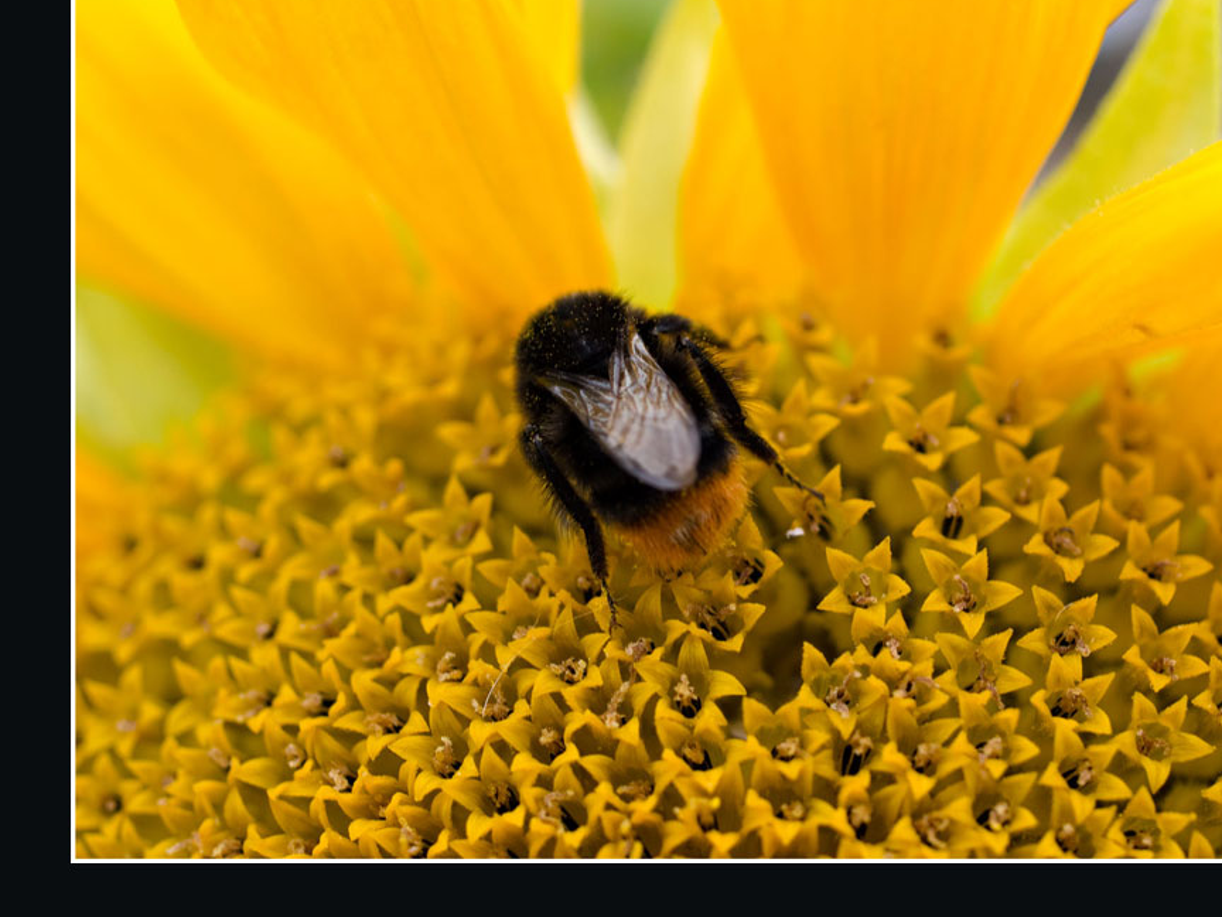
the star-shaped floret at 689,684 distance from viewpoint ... 11.6 cm
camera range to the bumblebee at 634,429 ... 10.8 cm
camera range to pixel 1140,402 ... 12.4 cm
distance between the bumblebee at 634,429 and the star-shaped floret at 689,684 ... 1.6 cm
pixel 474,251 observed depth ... 13.2 cm
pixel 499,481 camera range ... 12.7 cm
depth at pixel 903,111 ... 12.1 cm
